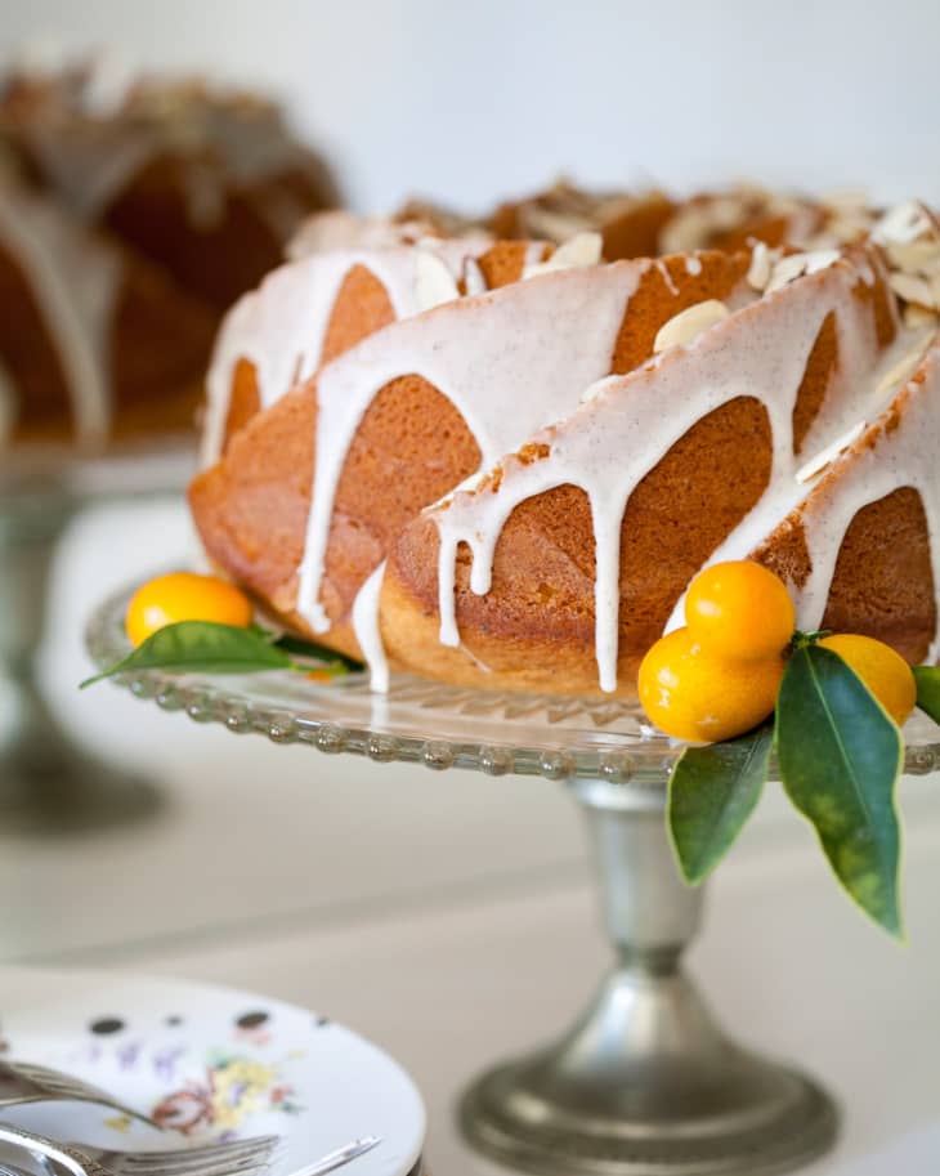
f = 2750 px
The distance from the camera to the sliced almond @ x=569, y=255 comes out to 64.7 centimetres.
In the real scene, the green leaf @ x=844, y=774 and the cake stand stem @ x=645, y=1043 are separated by 19.7 centimetres, point to point.
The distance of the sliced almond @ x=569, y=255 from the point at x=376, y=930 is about 28.9 centimetres.
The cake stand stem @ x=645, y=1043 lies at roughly 73.7 centimetres from the camera.
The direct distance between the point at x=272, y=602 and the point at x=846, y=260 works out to 16.5 centimetres.
